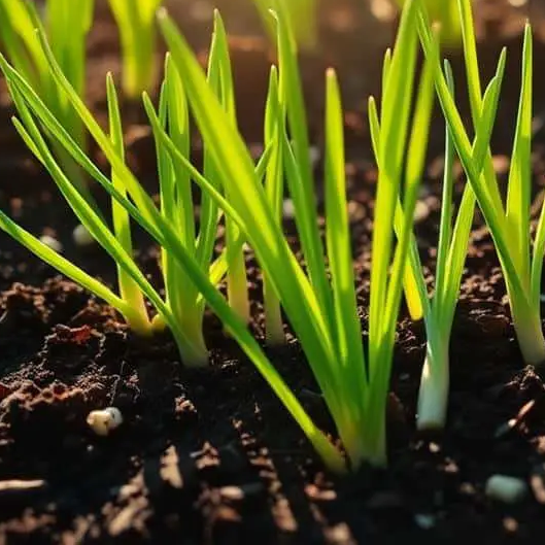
How far is pixel (64, 350) from the clump of onion greens located at (315, 281)? (Unit: centimeters) Round it. Just the number. 21
How far is pixel (269, 409) from pixel (341, 402)? (Unit: centimeters) Round it. Just the number. 7
depth from camera for the clump of onion greens located at (315, 281)
(Unit: centimeters) Round it. Just the number. 72
How much distance separates the camera from pixel (471, 452)? (Unit: centimeters) Round it. Just the number. 78
Give the depth of pixel (64, 350) relative to the camera. (Unit: centimeters) Round it. Just the number. 88
Can you tell how far pixel (341, 402) is from the camera? (Unit: centimeters) Round it. Just the number. 75
What's the z-distance of pixel (269, 409) from the camera? (Unit: centimeters) Round it. Just the number. 81
